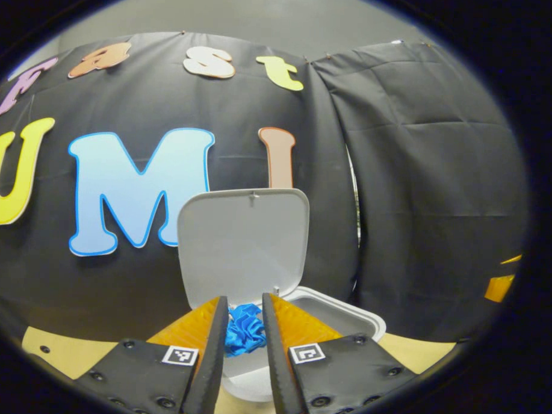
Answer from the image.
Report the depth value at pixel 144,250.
347 mm.
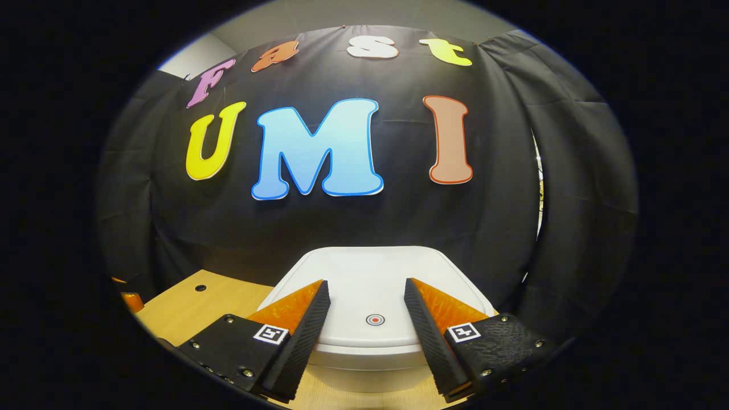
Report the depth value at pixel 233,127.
412 mm.
